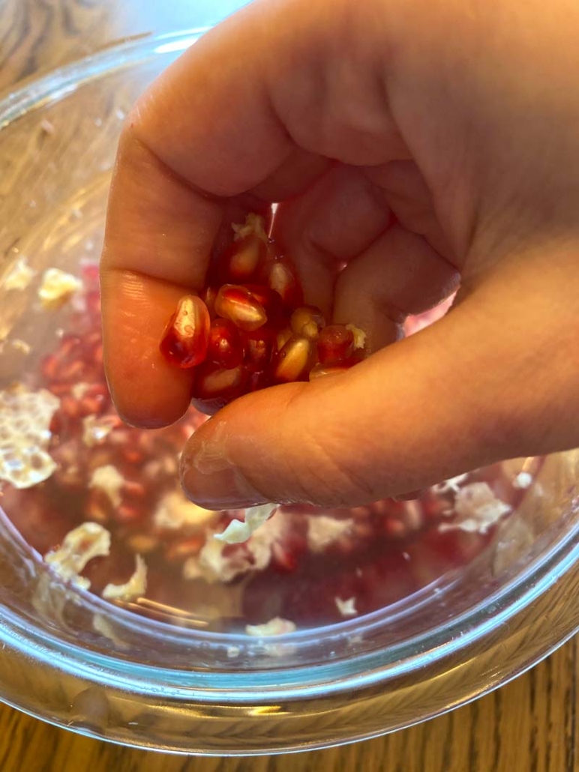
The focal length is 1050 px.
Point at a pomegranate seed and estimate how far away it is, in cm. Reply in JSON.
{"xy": [187, 333], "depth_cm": 16.5}
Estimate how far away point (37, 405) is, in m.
0.23
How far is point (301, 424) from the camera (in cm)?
14.1
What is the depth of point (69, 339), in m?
0.24
